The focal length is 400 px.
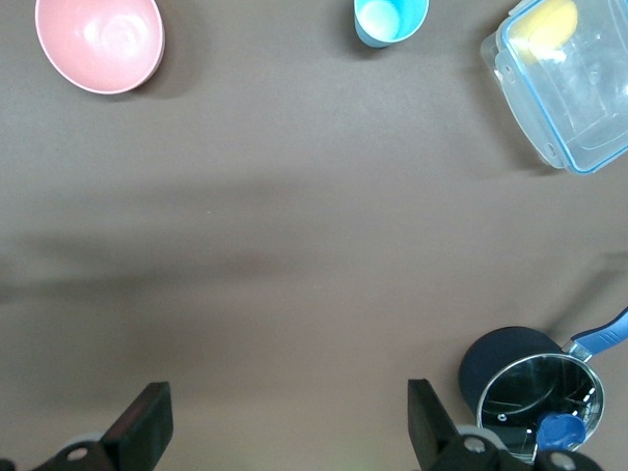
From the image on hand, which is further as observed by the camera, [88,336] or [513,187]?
[88,336]

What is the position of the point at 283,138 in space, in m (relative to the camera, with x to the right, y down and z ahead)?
(-0.038, -0.124, 0.514)

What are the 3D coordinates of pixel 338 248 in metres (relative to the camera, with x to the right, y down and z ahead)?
(0.034, 0.018, 0.553)

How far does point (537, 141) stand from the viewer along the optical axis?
47.2 centimetres

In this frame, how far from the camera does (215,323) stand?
0.580 metres

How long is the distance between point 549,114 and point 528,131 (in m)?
0.028

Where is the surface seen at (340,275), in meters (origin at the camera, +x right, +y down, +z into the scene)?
(0.038, 0.056, 0.563)

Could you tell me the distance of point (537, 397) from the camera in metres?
0.588

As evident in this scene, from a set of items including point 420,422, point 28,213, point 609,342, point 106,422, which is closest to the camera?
point 420,422

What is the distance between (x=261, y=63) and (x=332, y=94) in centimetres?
9.5

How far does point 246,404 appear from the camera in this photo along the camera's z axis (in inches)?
24.24

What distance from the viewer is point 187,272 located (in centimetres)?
56.0

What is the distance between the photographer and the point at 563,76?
44.5cm

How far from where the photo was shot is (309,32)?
0.483 metres

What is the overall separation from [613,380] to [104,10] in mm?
866

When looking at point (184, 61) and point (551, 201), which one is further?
point (551, 201)

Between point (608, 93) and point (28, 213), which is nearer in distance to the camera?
point (608, 93)

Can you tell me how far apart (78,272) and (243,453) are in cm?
37.8

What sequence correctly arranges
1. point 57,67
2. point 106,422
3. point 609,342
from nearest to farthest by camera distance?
point 57,67
point 609,342
point 106,422

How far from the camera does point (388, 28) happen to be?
1.566 feet

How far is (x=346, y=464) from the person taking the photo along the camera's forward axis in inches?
25.49

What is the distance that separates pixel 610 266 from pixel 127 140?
0.684 meters

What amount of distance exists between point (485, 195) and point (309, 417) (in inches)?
16.61
